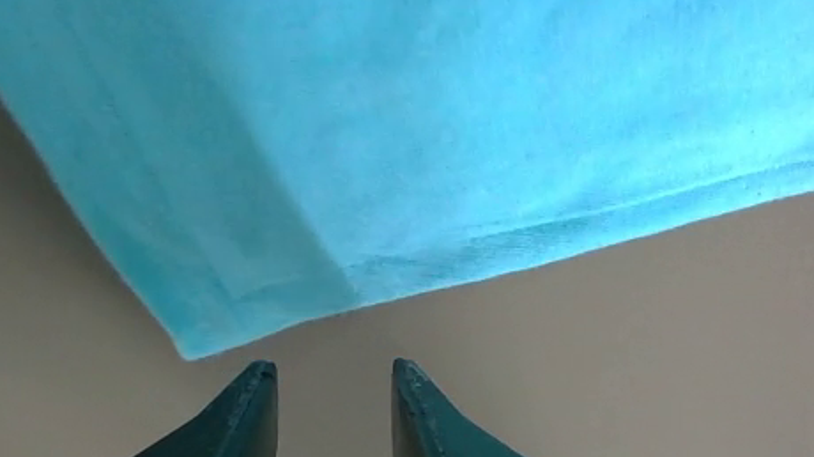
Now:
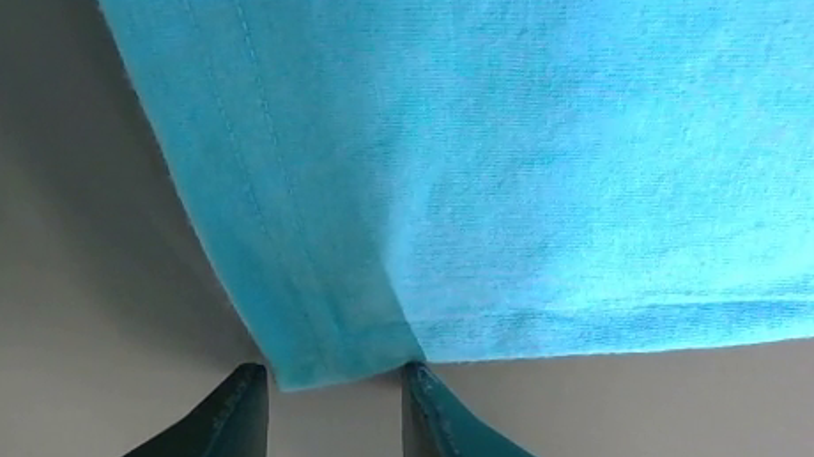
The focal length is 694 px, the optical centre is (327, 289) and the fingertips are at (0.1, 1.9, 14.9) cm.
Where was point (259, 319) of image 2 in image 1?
[154, 296]
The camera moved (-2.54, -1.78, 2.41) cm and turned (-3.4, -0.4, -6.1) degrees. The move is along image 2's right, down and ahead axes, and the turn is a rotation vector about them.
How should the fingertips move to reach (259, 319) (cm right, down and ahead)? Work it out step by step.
In image 1: (154, 296)
Lens distortion: small
With the camera's turn undone = (154, 296) rotated by (3.4, 0.4, 6.1) degrees = (161, 237)
Parallax in x = 161 - 259 = -98 px
Pixels from centre = 161 - 327 = -166 px
Depth = (focal length * move right - pixels from centre * move ahead) / parallax = (694 * (-2.54) - (-166) * 2.41) / (-98) = (-1762.76 - (-400.06)) / (-98) = -1362.7 / (-98) = 13.9 cm
Right of the camera = (x - centre x) * depth / focal length = (259 - 327) * 13.9 / 694 = -1.4 cm
Down from the camera = (y - centre y) * depth / focal length = (319 - 289) * 13.9 / 694 = 0.6 cm
From the fingertips = (right, down, depth) - fingertips = (-1.4, 0.6, 13.9) - (0.1, 1.9, 14.9) = (-1.5, -1.3, -1.0) cm
Would closing now pinch that exact spot? maybe
